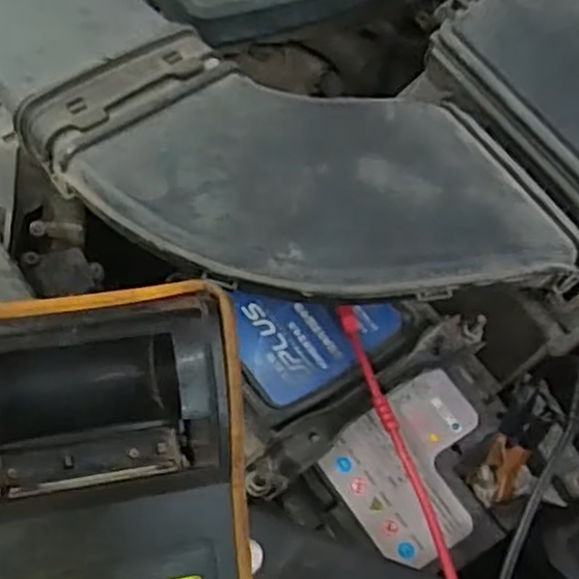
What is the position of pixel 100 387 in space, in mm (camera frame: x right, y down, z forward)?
(-64, 33, 247)

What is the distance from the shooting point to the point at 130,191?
442 mm

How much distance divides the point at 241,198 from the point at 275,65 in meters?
0.305

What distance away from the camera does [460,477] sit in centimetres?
50.1

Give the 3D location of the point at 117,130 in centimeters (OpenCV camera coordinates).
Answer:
(-10.5, -9.3, 46.8)

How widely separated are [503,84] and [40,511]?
1.461 ft

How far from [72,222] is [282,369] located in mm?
225

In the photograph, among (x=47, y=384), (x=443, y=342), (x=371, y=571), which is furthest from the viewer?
(x=443, y=342)

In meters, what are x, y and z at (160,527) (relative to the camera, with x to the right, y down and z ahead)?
(-0.042, 0.078, 0.232)

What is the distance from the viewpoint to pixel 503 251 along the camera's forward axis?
459 millimetres

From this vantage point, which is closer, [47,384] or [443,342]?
[47,384]

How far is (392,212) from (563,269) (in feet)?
0.384

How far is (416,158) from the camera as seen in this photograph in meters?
0.479

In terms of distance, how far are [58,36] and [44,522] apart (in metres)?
0.417

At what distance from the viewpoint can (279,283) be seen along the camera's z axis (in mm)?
428

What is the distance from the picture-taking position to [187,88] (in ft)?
1.628

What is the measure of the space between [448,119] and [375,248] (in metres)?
0.118

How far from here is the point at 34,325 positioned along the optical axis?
0.218 metres

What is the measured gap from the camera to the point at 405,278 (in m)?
0.439

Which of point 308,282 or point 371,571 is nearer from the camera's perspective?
point 371,571

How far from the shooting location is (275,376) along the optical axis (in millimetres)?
507

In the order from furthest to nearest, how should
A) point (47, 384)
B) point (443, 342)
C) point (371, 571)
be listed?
point (443, 342) → point (371, 571) → point (47, 384)
